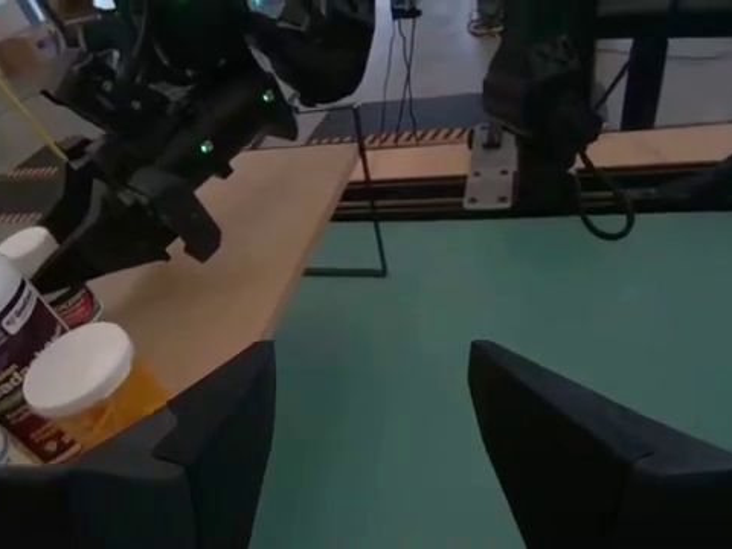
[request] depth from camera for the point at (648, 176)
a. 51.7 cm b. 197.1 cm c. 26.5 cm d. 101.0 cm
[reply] a.
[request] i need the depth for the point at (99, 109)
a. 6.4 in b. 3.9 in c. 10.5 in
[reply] c.
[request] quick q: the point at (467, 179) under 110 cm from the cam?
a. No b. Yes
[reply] b.
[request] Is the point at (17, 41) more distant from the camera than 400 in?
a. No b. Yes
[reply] a.
